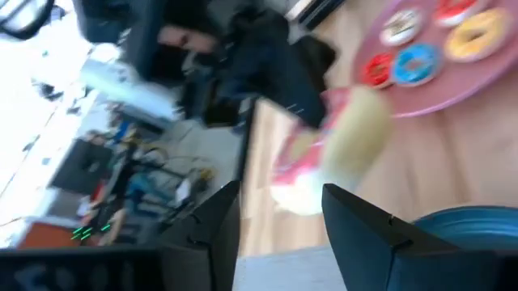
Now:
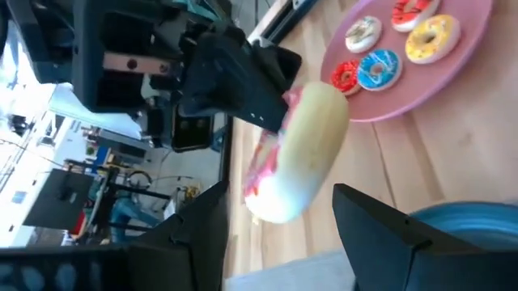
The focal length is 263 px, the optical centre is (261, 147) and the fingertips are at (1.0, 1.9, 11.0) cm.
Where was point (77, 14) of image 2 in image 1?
out of view
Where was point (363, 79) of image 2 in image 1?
[396, 73]
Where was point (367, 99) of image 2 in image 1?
[398, 94]
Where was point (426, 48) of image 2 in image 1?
[470, 46]
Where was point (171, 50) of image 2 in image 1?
[218, 28]
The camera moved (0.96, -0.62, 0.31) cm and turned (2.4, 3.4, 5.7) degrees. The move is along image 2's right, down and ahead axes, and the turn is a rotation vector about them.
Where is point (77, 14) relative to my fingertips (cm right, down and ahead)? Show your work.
In image 1: out of view, so can't triangulate
Depth by eye ≈ 12.3 cm
Right of the camera = (x - centre x) × depth / focal length = (77 - 261) × 12.3 / 263 = -8.6 cm
Down from the camera = (y - centre y) × depth / focal length = (14 - 147) × 12.3 / 263 = -6.2 cm
From the fingertips = (right, down, depth) - fingertips = (-8.6, -6.2, 12.3) - (1.0, 1.9, 11.0) = (-9.6, -8.1, 1.3) cm
Is that point where the fingertips would close? no
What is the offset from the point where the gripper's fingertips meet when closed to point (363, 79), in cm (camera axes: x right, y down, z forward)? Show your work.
In image 1: (396, 73)
Lens distortion: small
Corrected for the turn = (396, 73) rotated by (-2.4, -3.4, -5.7) degrees = (368, 75)
Parallax in x = 368 - 363 = 5 px, too small to triangulate
Depth by eye ≈ 31.7 cm
Right of the camera = (x - centre x) × depth / focal length = (363 - 261) × 31.7 / 263 = 12.3 cm
Down from the camera = (y - centre y) × depth / focal length = (79 - 147) × 31.7 / 263 = -8.2 cm
From the fingertips = (right, down, depth) - fingertips = (12.3, -8.2, 31.7) - (1.0, 1.9, 11.0) = (11.3, -10.1, 20.7) cm
Is that point where the fingertips would close? no
